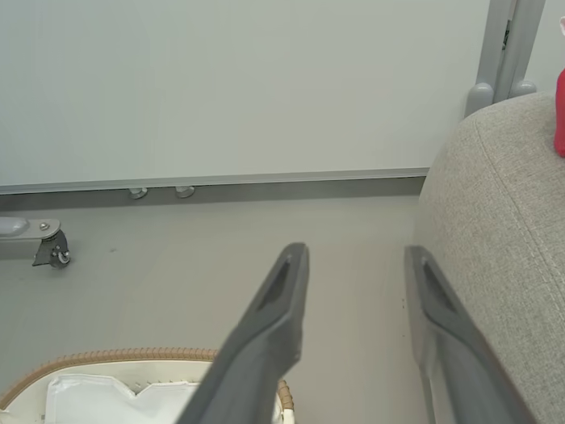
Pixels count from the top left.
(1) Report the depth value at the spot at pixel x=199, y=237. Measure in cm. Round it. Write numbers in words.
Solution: seventy-seven centimetres
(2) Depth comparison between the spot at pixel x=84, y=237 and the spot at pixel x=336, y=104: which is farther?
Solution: the spot at pixel x=84, y=237
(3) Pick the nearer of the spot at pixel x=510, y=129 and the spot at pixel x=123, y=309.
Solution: the spot at pixel x=510, y=129
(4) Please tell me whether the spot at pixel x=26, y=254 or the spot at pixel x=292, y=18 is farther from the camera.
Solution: the spot at pixel x=26, y=254
